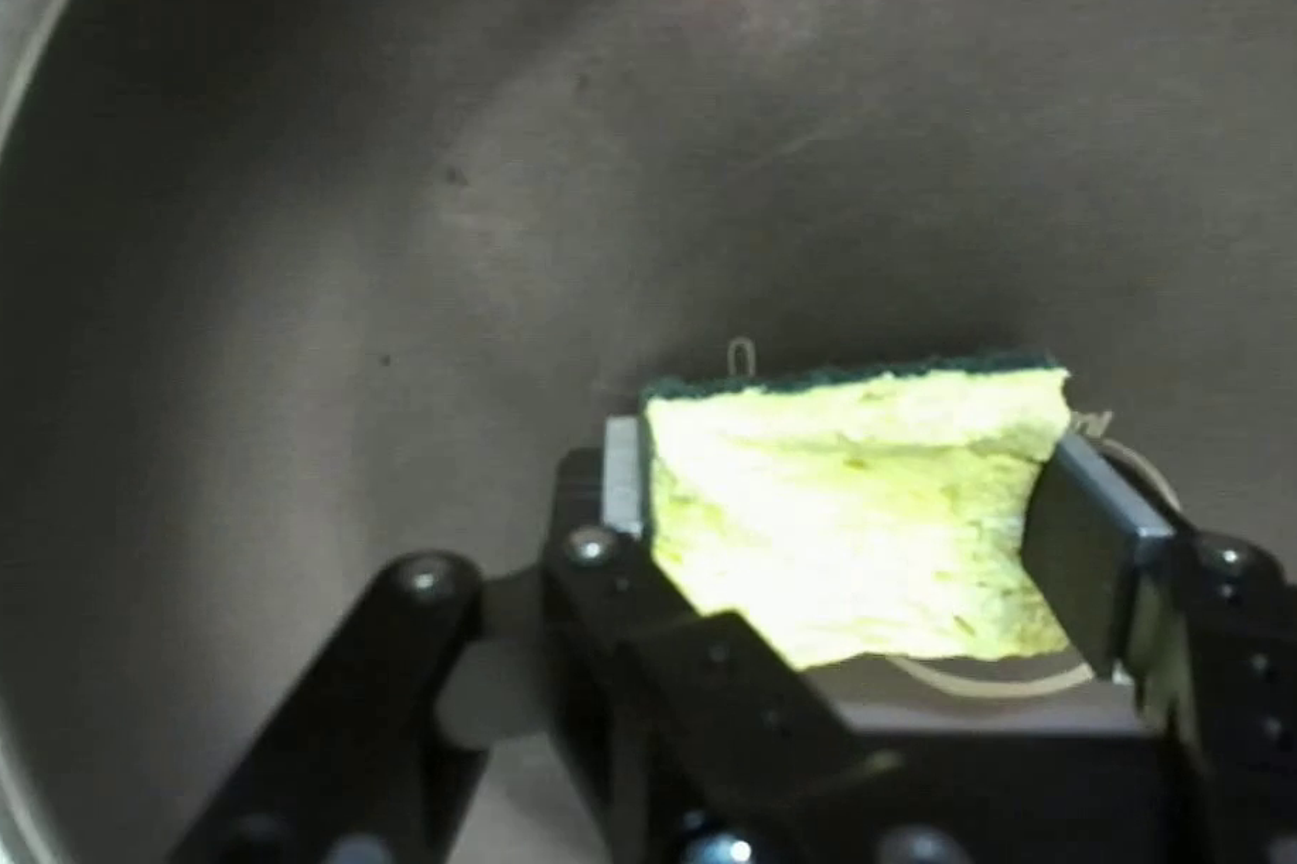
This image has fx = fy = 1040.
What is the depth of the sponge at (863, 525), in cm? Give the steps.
True size ≈ 4.5 cm
Edge pixels: (855, 375), (871, 654)
Size in the image = √((871 - 855)² + (654 - 375)²) = 279 px
Distance = focal length × true size / size in the image = 1040 × 4.5 / 279 = 16.8 cm
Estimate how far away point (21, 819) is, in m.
0.149
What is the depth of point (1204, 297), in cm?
16.1
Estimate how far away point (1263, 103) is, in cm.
14.8
